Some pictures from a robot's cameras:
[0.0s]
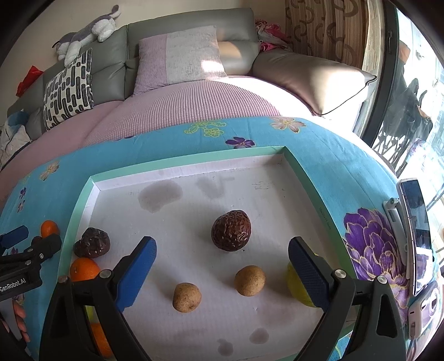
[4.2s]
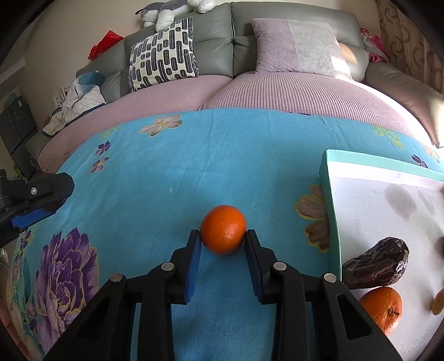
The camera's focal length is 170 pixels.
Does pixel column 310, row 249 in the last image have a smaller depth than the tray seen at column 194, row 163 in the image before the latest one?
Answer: Yes.
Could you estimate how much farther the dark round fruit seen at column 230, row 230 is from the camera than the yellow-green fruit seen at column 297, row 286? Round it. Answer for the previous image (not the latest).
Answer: About 4 centimeters.
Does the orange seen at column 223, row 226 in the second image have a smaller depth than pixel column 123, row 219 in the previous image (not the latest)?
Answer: Yes.
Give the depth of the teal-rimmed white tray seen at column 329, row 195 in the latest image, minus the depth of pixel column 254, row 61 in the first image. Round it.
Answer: -60 centimeters.
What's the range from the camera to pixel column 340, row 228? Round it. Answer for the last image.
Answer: About 11 centimeters.
